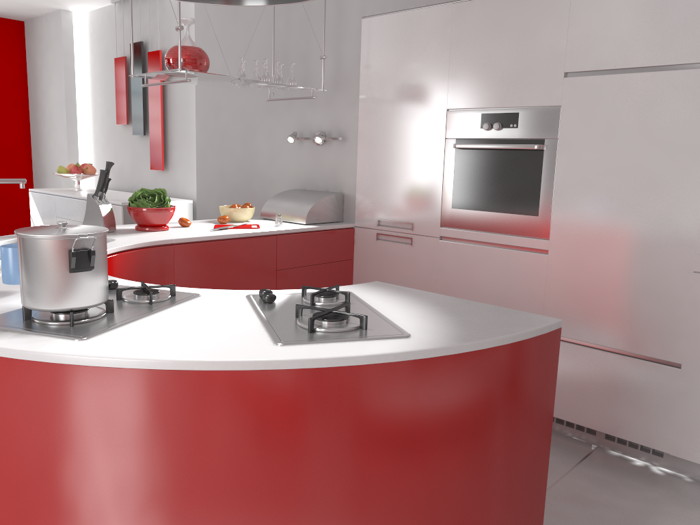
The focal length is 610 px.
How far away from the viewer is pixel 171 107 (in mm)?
5149

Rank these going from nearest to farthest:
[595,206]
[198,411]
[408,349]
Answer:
[198,411] < [408,349] < [595,206]

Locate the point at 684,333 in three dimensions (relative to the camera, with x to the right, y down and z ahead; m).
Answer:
(1.34, 0.28, 2.42)

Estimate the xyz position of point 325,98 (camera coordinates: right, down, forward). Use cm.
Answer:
(-15, -98, 363)

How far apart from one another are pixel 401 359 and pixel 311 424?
0.72ft

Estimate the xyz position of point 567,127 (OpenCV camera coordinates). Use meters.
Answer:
(0.96, -0.59, 2.66)

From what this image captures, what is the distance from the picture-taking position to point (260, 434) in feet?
3.82

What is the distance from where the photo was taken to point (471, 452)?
1.35m

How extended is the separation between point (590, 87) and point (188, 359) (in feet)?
7.10

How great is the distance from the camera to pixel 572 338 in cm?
274

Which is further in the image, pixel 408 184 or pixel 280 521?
pixel 408 184

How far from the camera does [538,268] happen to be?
9.25 feet

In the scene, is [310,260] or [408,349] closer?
[408,349]

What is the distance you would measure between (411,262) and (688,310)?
4.50 ft

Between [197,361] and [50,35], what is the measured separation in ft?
20.4

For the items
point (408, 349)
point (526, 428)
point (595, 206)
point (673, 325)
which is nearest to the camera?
point (408, 349)

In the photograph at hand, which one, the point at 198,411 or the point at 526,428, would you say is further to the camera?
the point at 526,428

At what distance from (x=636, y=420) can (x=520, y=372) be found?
1503 millimetres

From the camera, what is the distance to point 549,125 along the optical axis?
272 cm

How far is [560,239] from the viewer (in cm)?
273

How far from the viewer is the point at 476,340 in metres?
1.31

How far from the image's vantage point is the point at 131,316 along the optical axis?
1393mm

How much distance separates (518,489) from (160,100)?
461cm
